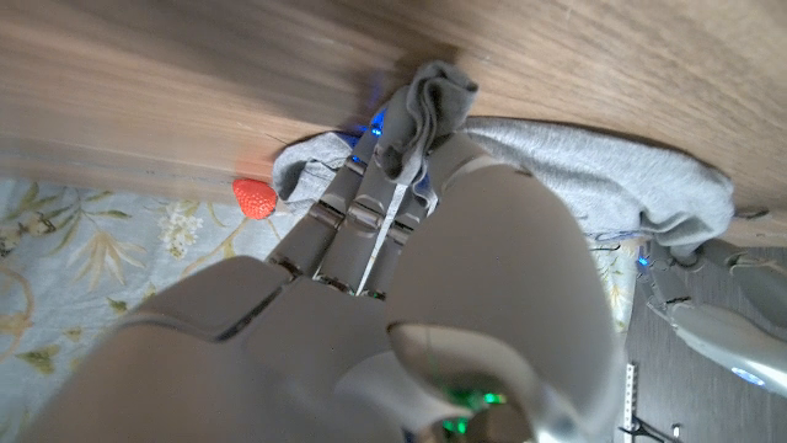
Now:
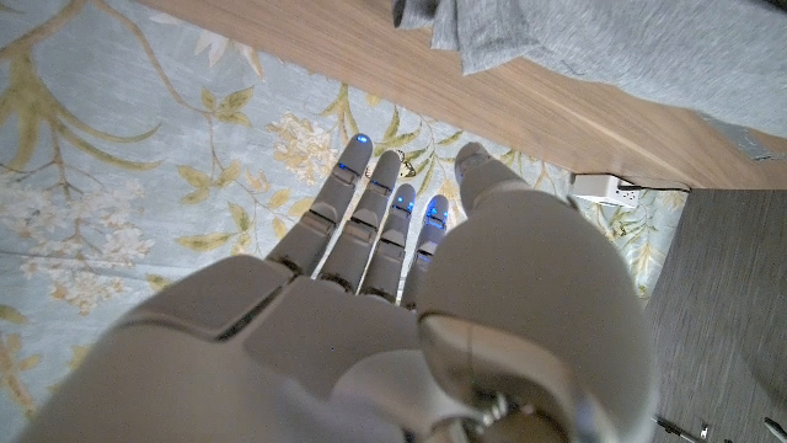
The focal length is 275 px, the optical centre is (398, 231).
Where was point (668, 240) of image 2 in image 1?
[632, 281]
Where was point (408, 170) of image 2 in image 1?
hidden
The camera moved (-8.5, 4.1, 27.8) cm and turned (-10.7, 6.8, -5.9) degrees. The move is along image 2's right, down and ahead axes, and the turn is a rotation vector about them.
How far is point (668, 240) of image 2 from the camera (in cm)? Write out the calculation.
In image 1: (632, 281)
Lens distortion: small
Corrected for the turn = (632, 281) rotated by (10.7, -6.8, 5.9) degrees = (573, 247)
Shift in x = 573 - 668 = -95 px
Pixels from centre = 573 - 398 = 175 px
Depth = (focal length * move right - pixels from centre * move ahead) / shift = (275 * (-8.5) - 175 * 27.8) / (-95) = (-2337.5 - 4865) / (-95) = -7202.5 / (-95) = 75.8 cm
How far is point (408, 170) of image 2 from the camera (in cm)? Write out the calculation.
In image 1: hidden, so can't triangulate
Depth by eye ≈ 41.8 cm
